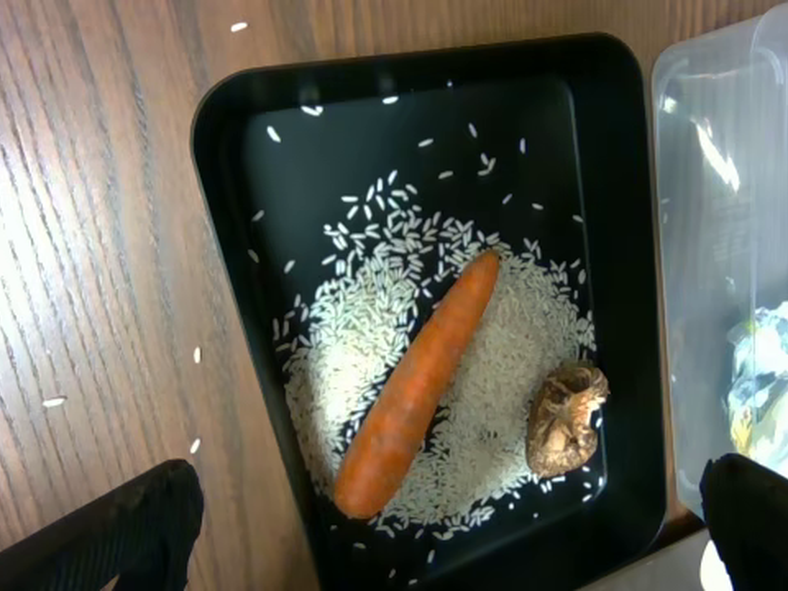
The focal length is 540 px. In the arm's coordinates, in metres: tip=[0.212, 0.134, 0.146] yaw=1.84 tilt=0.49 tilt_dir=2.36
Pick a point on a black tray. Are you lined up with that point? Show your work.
Black tray: pixel (417, 58)
Spot straight below the gripper: (301, 304)
Gap right in the image ≈ 0.040 m
Gap up in the image ≈ 0.097 m
Image right, in the arm's axes = (cos(yaw), sin(yaw)) = (cos(1.84), sin(1.84)) = (-0.266, 0.964)
Image up, in the arm's axes = (-sin(yaw), cos(yaw)) = (-0.964, -0.266)
Move = gap right × image right + gap up × image up = 0.040 × (-0.266, 0.964) + 0.097 × (-0.964, -0.266) = (-0.104, 0.013) m
Goal = tip + move = (0.212, 0.134) + (-0.104, 0.013) = (0.108, 0.147) m
Length of the move = √((-0.104)² + 0.013²) = 0.105 m
Lined up (within 0.02 m)? 0.105 ≥ 0.02, so no
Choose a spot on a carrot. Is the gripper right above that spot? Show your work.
Carrot: pixel (417, 381)
Spot straight below the gripper: (301, 304)
Gap right in the image ≈ 0.044 m
Gap up in the image ≈ -0.035 m
Image right, in the arm's axes = (cos(yaw), sin(yaw)) = (cos(1.84), sin(1.84)) = (-0.266, 0.964)
Image up, in the arm's axes = (-sin(yaw), cos(yaw)) = (-0.964, -0.266)
Move = gap right × image right + gap up × image up = 0.044 × (-0.266, 0.964) + (-0.035) × (-0.964, -0.266) = (0.022, 0.052) m
Goal = tip + move = (0.212, 0.134) + (0.022, 0.052) = (0.234, 0.186) m
Length of the move = √(0.022² + 0.052²) = 0.056 m
Lined up (within 0.02 m)? 0.056 ≥ 0.02, so no
